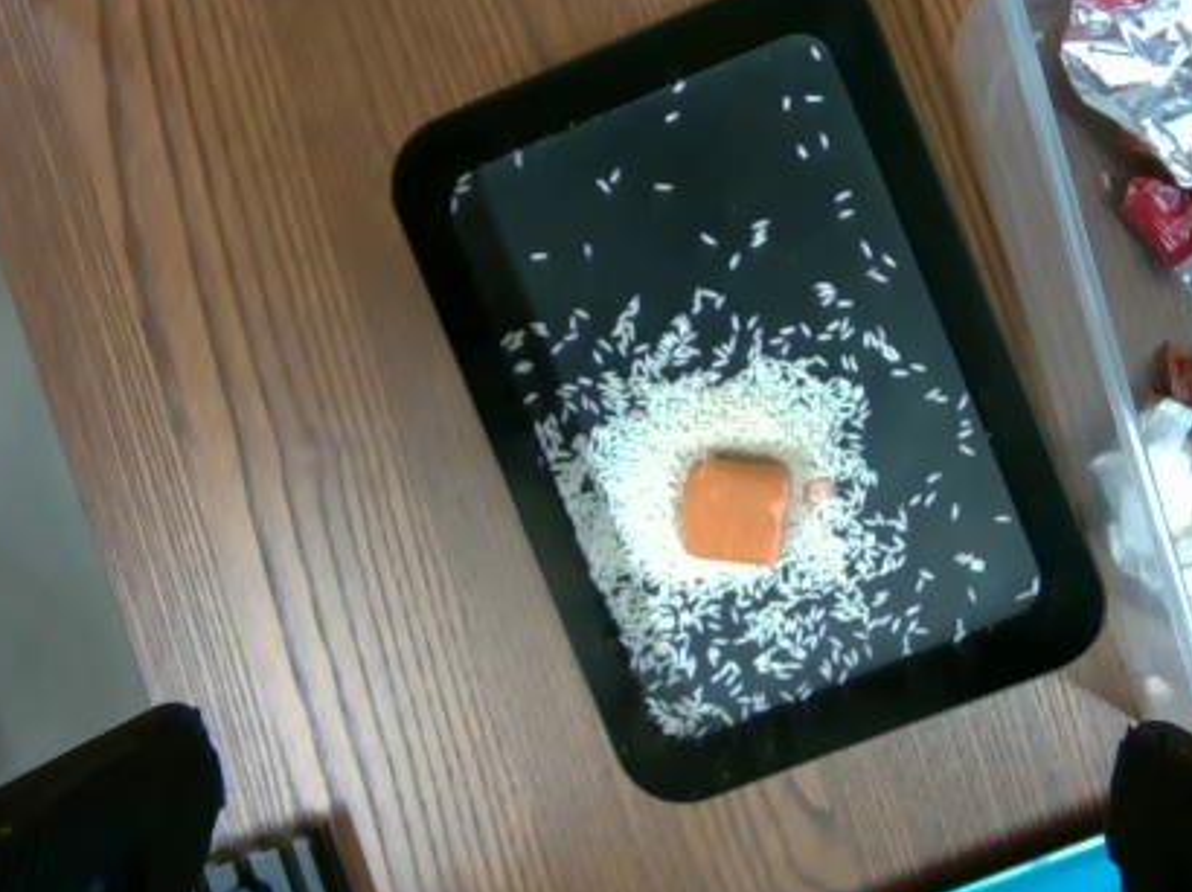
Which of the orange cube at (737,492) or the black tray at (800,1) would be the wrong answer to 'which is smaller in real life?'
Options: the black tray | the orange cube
the black tray
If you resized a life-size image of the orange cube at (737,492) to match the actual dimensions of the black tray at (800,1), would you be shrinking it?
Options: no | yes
no
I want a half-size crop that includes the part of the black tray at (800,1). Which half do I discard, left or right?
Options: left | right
left
